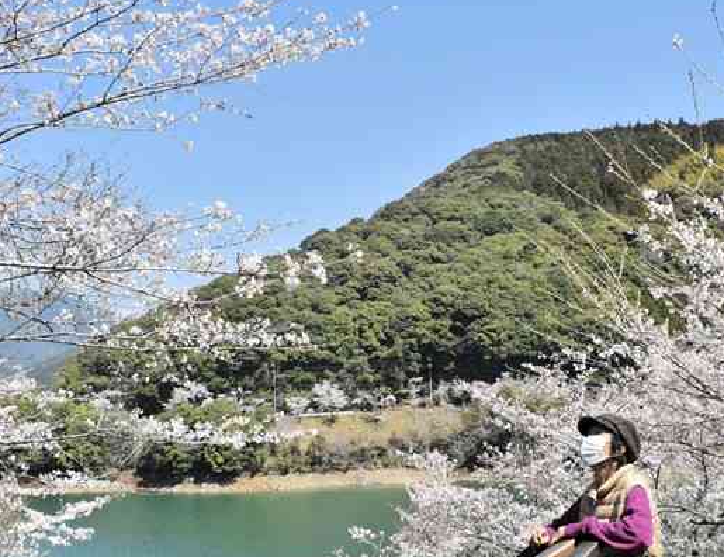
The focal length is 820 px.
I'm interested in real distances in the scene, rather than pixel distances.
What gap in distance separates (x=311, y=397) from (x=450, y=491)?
37025mm

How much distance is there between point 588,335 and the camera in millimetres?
6378

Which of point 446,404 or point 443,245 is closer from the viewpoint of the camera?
point 446,404

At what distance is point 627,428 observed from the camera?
2304mm

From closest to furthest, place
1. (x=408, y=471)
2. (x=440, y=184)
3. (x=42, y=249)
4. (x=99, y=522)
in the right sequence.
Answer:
(x=42, y=249) → (x=99, y=522) → (x=408, y=471) → (x=440, y=184)

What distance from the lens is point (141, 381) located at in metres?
5.44

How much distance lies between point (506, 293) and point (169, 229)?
1650 inches

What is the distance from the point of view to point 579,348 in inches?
347

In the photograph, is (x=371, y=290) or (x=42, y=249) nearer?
(x=42, y=249)

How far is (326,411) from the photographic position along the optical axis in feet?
154

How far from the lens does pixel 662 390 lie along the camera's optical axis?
5707 mm

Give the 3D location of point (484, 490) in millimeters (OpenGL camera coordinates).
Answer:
(1753, -3031, -11557)

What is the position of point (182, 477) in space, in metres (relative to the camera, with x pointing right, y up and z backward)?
(-8.35, -9.25, -37.83)

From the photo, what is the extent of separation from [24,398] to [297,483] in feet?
112

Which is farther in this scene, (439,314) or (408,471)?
(439,314)

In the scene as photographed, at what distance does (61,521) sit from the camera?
5.96m

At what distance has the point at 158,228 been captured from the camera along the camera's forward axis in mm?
3770

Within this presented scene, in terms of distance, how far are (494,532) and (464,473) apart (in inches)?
1069

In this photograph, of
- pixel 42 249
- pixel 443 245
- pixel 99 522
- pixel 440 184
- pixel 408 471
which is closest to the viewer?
pixel 42 249

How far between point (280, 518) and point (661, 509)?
26.0 m

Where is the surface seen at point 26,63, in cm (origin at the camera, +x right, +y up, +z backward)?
(-127, 81, -315)

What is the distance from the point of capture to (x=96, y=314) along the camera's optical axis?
4.00 m

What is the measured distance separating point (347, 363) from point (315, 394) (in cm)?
297
